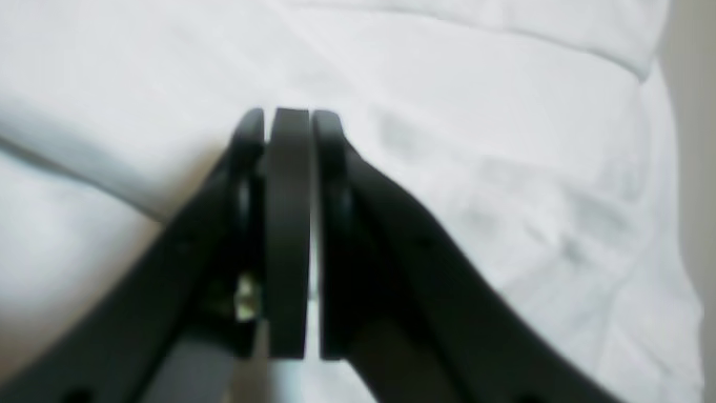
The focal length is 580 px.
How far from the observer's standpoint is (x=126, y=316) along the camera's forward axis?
67 mm

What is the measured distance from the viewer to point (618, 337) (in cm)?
18.1

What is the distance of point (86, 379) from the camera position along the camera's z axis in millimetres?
58

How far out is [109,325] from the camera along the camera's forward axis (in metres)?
0.066

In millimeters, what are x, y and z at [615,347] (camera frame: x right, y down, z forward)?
(76, 43, 180)

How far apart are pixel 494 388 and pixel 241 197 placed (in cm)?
5.1

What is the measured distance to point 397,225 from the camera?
8.7cm

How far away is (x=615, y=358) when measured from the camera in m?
0.179

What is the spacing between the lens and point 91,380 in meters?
0.058

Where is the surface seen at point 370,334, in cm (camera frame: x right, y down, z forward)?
(0.2, 2.0, 8.9)

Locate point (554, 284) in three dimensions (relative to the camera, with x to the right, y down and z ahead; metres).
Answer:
(0.054, 0.023, 0.168)

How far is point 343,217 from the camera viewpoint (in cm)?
9.4

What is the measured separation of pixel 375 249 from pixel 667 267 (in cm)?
14.2

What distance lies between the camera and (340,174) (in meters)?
0.097

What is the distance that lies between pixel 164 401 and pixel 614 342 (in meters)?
0.153
